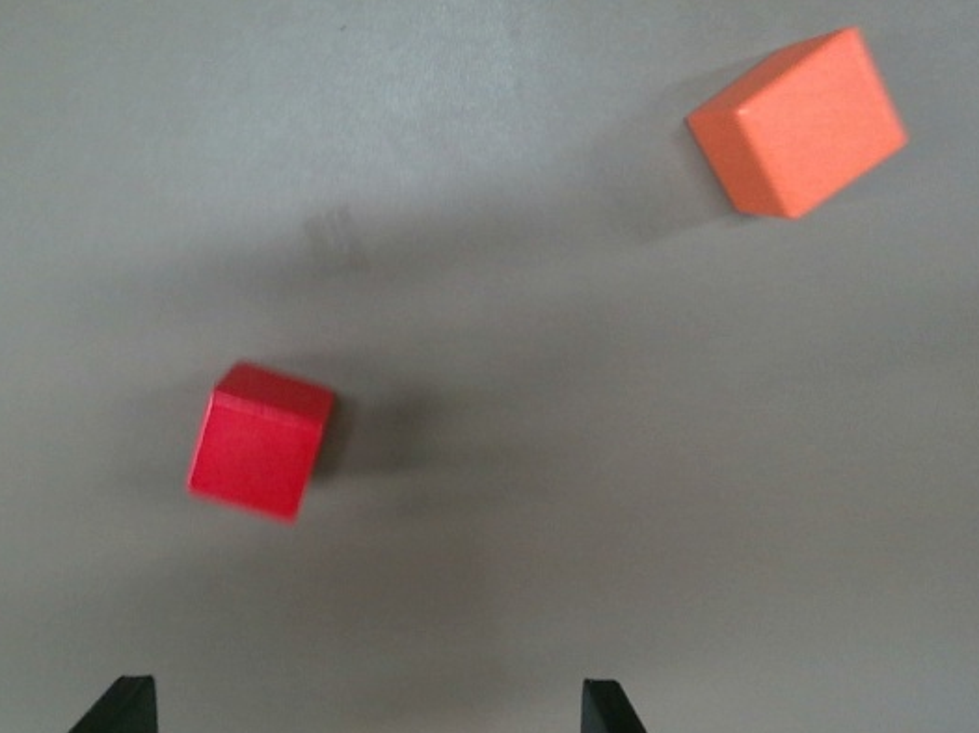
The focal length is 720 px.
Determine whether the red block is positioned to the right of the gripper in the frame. No.
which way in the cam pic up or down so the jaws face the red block Up.
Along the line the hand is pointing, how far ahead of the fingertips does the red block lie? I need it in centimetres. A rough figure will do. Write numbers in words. Fourteen centimetres.
